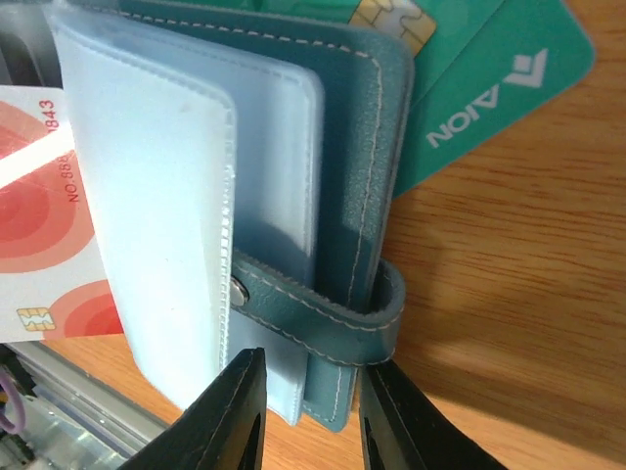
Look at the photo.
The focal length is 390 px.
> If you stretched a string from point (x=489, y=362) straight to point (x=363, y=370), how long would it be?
Close to 2.6 centimetres.
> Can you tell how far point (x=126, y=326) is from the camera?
About 11.7 centimetres from the camera.
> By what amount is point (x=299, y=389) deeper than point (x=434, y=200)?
Something like 3.0 centimetres.
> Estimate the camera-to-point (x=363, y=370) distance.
Roughly 8.3 centimetres from the viewpoint.
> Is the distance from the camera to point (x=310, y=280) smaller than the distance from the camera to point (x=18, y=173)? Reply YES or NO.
YES
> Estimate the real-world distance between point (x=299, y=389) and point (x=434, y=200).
About 5.8 centimetres, straight-line.
